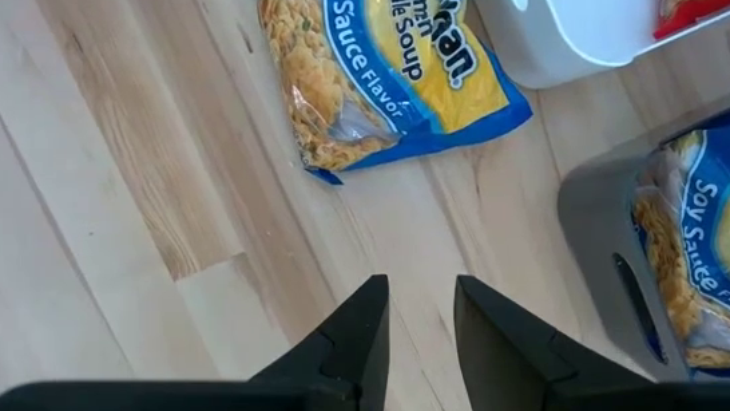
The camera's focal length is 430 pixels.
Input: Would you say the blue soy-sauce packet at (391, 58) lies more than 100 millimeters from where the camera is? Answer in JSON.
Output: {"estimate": true}
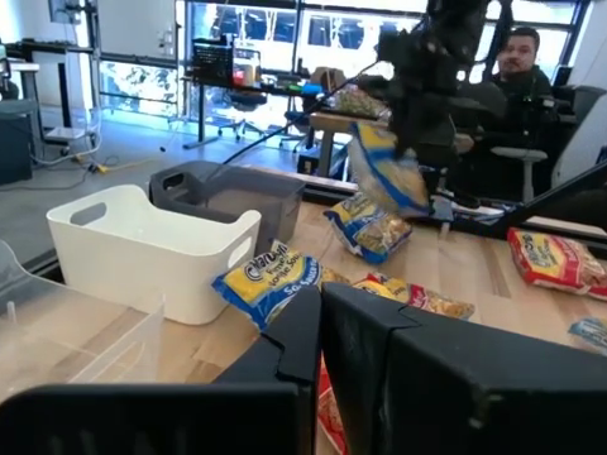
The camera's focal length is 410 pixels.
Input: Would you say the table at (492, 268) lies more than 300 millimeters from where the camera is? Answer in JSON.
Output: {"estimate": true}
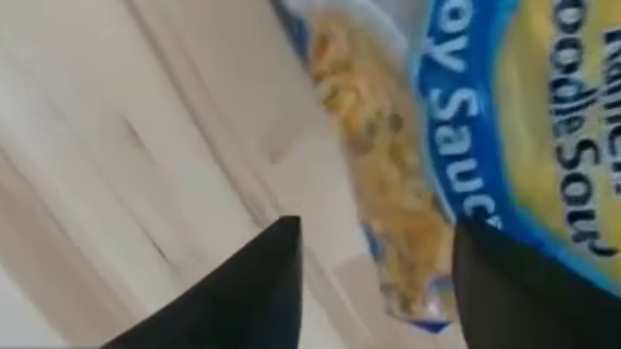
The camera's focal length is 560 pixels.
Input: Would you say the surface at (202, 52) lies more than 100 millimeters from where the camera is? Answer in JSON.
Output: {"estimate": true}
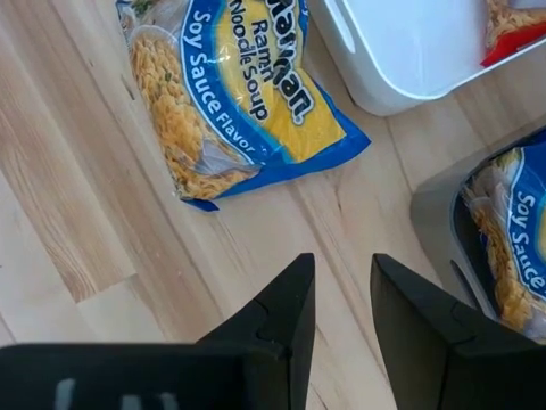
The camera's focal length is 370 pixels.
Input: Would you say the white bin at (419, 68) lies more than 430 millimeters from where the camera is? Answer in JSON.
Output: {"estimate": false}
